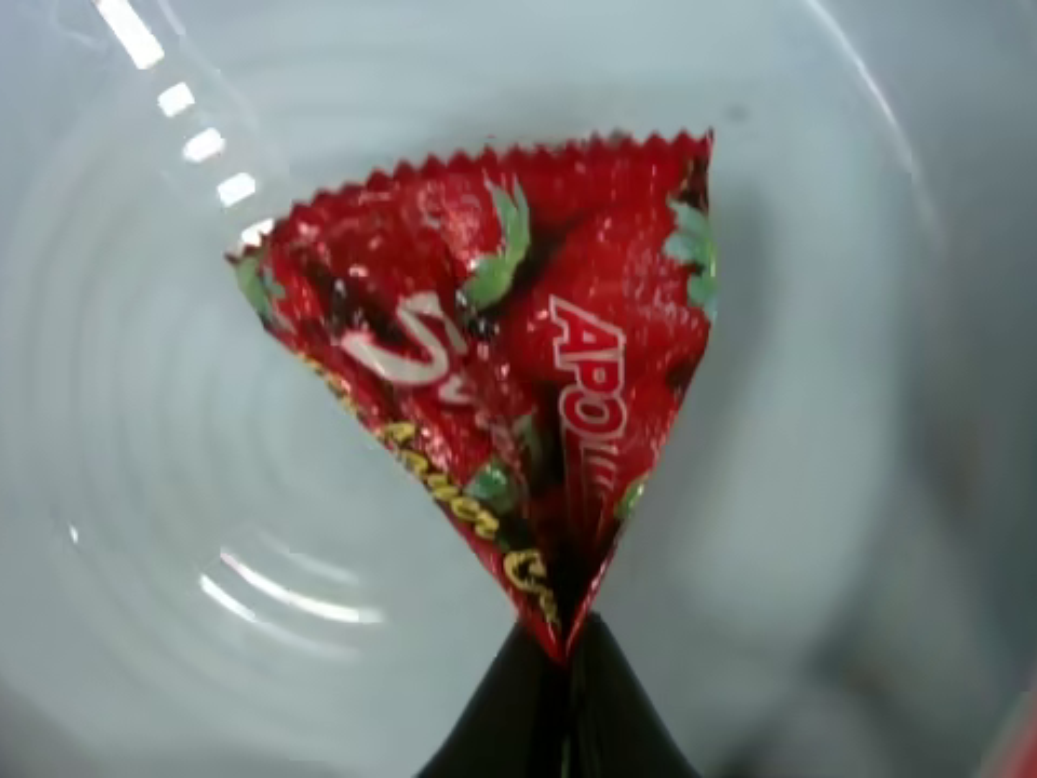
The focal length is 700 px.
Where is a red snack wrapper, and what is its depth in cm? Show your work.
Position in the image: (502, 400)
Edges: (397, 458), (708, 189)
Size in the image = sqrt((708 - 397)**2 + (458 - 189)**2) = 411 px
Physical size ~ 4.7 cm
Depth = focal length * physical size / size in the image = 700 * 4.7 / 411 = 8.0 cm
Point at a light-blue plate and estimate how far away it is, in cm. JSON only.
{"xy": [113, 433], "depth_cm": 10.4}
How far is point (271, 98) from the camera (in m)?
0.094
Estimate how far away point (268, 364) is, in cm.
10.2
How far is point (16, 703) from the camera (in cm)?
11.2
